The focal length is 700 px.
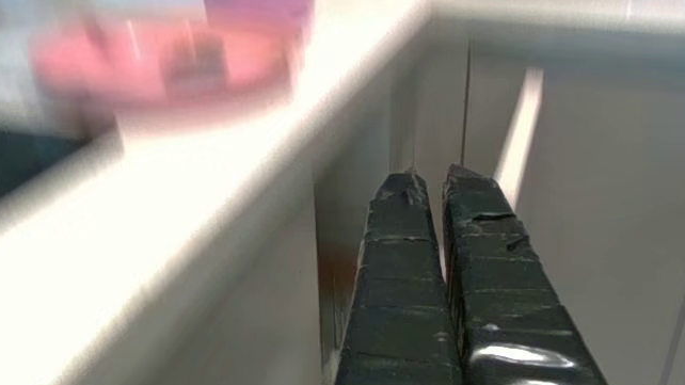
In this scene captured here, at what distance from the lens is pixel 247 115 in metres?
0.504

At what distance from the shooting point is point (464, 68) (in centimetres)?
86.9

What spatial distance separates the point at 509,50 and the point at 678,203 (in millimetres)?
287

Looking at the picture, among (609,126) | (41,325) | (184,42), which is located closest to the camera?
(41,325)

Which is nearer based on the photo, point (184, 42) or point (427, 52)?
point (184, 42)

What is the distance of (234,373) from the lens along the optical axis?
467mm

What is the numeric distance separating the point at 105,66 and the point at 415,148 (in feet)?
1.564

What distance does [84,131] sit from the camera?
479mm

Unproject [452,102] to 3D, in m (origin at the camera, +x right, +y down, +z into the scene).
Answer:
(0.140, -0.114, 0.894)

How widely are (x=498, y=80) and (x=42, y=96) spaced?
53.7 centimetres

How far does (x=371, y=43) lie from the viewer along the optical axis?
0.675 m

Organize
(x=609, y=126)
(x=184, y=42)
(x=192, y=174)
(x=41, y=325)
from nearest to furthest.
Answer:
(x=41, y=325) < (x=192, y=174) < (x=184, y=42) < (x=609, y=126)

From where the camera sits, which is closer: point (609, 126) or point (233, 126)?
point (233, 126)

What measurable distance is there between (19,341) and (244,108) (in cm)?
26.7

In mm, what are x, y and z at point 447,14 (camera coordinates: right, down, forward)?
(124, -212, 835)

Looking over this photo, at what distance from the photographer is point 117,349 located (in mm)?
297

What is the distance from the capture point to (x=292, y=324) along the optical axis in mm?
563

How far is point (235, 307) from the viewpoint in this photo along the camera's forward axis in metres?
0.452

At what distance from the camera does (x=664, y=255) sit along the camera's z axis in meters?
0.892

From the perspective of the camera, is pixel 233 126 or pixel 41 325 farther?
pixel 233 126

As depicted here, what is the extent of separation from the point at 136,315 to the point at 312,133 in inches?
8.58

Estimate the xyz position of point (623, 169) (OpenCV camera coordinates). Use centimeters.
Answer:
(35.2, -2.9, 86.2)

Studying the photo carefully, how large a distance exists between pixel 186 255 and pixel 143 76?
0.773 ft
